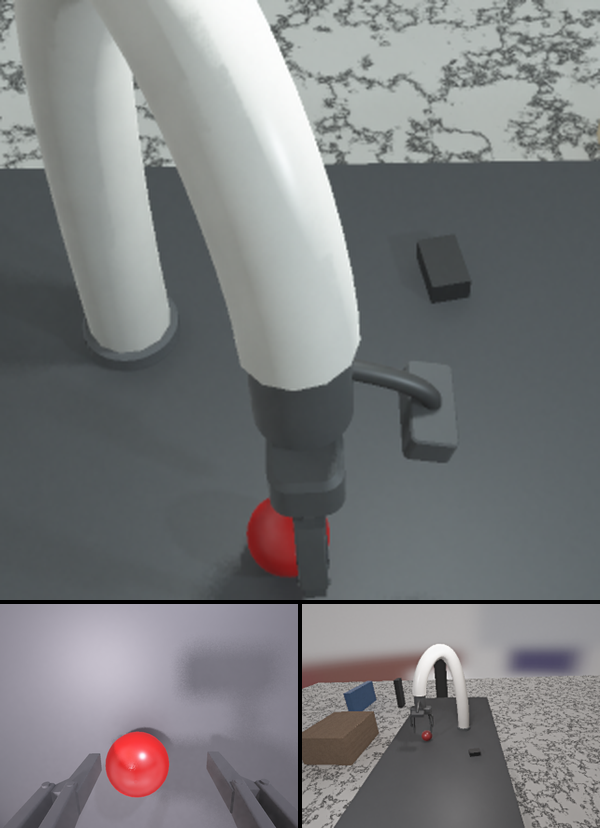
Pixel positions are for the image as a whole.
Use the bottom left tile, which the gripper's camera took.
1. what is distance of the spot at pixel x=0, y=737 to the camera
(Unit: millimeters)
226
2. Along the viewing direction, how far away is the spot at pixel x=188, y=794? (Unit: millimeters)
248
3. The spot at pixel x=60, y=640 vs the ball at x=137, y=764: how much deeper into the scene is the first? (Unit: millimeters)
32
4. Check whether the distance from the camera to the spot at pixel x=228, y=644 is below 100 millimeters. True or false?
False
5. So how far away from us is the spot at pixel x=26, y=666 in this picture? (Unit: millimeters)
205
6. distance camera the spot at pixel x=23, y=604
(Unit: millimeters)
190
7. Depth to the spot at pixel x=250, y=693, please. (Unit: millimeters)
216
